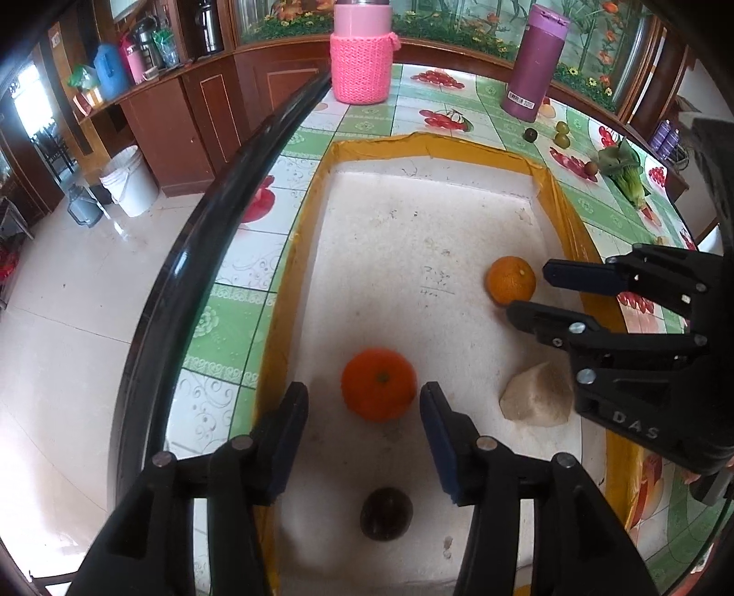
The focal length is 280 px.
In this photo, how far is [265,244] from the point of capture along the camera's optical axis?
0.18 m

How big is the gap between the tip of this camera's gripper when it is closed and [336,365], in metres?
0.02

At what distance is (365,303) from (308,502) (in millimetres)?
114

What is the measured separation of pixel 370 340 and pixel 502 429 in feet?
0.30

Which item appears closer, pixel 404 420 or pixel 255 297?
pixel 404 420

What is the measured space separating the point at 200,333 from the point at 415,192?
7.32 inches

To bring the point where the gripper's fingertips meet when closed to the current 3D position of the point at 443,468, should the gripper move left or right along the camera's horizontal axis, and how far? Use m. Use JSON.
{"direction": "right", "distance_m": 0.026}

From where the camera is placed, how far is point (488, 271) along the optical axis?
0.582 feet

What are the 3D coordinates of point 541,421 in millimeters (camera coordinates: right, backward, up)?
(87, -111, -51)

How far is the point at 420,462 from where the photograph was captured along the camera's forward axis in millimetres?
127

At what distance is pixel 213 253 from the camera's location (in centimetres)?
17.4

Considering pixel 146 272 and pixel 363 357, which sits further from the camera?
pixel 146 272

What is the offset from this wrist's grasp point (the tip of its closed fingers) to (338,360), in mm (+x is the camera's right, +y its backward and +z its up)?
(-13, -18, 11)

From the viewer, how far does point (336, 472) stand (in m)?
0.12

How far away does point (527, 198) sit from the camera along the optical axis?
205mm

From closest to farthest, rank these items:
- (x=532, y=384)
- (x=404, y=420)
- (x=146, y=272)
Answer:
(x=532, y=384)
(x=404, y=420)
(x=146, y=272)

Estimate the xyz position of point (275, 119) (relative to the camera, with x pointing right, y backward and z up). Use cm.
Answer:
(-10.0, -25.8, 22.7)

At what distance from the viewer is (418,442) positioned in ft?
0.43

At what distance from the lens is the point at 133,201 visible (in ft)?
3.72

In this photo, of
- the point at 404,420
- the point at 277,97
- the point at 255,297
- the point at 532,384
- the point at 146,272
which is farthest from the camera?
the point at 146,272

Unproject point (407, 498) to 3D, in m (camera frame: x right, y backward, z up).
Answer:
(0.021, -0.110, -0.084)

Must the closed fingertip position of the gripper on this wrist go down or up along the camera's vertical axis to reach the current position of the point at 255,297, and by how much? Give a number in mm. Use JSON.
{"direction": "up", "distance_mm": 46}

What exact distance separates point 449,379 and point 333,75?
1.191 ft

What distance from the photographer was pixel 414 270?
0.17 m

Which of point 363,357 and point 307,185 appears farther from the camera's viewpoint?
point 307,185

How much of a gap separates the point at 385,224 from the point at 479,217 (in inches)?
3.05
